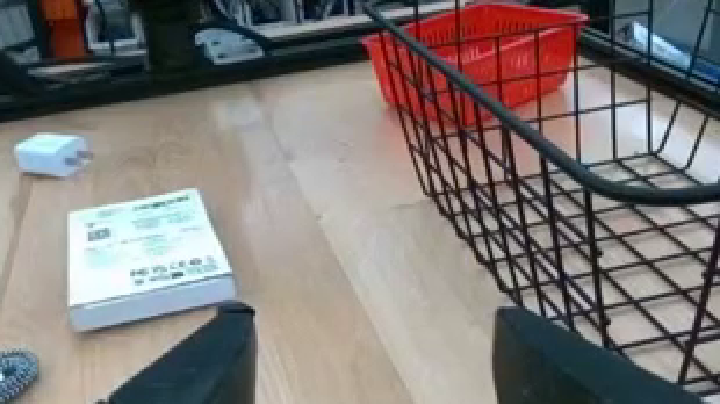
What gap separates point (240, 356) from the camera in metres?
0.088

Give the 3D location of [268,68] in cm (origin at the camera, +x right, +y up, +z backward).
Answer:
(-9.1, 13.1, -73.9)

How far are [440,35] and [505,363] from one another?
1.857 ft

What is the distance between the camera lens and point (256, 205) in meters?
0.498

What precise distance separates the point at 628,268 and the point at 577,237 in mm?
41

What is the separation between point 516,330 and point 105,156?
546 mm

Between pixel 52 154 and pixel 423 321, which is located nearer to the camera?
pixel 423 321

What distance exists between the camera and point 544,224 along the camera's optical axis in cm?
45.1

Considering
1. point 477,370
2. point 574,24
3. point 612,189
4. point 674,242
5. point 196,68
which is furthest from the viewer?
point 196,68

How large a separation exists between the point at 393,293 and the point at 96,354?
0.504ft

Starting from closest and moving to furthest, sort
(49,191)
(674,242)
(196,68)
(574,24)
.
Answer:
(674,242)
(49,191)
(574,24)
(196,68)

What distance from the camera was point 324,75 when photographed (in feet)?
2.406

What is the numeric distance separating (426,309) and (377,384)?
6.0 centimetres

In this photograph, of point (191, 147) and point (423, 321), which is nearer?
point (423, 321)

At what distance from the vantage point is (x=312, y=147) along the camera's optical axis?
0.576 m

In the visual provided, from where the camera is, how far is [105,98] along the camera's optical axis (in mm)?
705

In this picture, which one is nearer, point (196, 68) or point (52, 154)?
point (52, 154)

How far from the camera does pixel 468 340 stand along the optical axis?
36.2 cm

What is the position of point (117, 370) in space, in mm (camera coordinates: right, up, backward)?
(-116, -80, -351)

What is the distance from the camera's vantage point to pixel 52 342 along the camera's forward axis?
37.5cm

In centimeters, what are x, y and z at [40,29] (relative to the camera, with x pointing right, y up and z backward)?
(-114.8, 62.2, -262.4)

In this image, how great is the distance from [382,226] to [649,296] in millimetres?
154

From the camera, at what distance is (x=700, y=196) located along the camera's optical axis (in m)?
0.211
